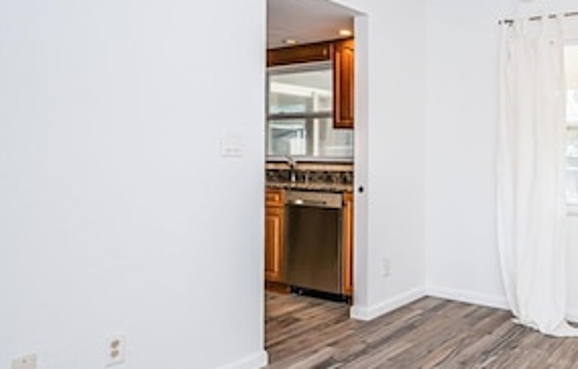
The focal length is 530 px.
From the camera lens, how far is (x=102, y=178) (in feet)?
8.00

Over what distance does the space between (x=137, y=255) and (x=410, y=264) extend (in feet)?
7.32

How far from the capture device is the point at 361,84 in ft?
12.2

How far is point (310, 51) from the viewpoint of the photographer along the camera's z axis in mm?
4793

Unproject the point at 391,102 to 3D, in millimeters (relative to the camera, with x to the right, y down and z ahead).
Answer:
(790, -606, 3863)

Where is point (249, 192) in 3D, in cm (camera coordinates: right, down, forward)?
(-17, 5, 295)

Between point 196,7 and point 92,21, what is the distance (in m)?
0.50

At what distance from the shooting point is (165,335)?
2.64m

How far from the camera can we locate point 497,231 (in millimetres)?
3634

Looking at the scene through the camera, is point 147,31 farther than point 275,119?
No

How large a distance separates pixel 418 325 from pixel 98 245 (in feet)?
6.79

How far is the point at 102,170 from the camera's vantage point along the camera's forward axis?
2437 millimetres

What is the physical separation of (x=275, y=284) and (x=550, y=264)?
2.45 metres

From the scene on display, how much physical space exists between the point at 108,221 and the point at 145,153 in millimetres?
327

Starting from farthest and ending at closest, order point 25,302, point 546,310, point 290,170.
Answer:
point 290,170
point 546,310
point 25,302

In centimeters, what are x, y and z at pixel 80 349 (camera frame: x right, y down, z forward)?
(-79, 67, 239)

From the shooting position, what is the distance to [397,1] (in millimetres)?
3896

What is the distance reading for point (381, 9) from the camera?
376 cm

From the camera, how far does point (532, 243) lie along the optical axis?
3379mm

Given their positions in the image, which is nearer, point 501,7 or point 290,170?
point 501,7

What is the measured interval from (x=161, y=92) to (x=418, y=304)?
2.46 m

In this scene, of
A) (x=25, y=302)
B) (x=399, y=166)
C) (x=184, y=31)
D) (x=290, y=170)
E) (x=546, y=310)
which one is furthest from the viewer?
(x=290, y=170)

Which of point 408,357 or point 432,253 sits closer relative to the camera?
point 408,357
